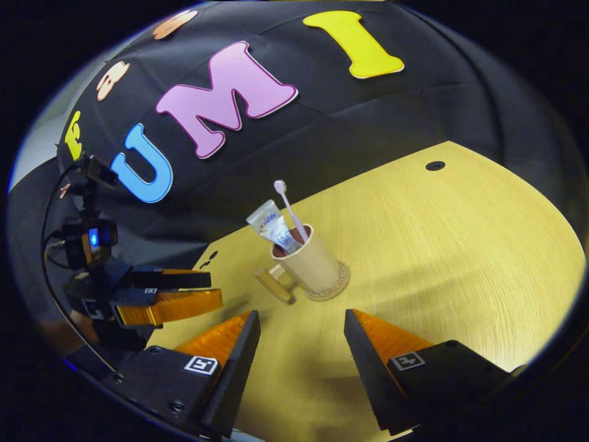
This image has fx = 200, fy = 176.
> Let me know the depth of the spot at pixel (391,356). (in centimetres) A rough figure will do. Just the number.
7
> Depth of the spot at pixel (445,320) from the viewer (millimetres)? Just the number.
139
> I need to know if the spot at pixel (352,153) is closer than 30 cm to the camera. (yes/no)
No
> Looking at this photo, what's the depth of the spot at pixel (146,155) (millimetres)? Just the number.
512
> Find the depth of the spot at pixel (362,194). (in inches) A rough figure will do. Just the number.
19
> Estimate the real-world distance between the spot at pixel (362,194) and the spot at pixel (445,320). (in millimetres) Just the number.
386
